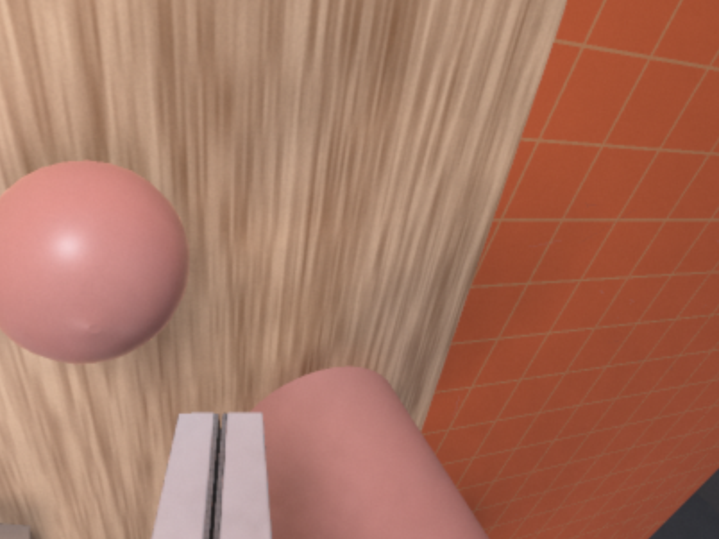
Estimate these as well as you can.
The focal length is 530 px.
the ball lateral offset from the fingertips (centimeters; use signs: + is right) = -2.0
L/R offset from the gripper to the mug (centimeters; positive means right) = 3.6
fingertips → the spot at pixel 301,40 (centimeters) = 8.4
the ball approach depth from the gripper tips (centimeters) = 0.6
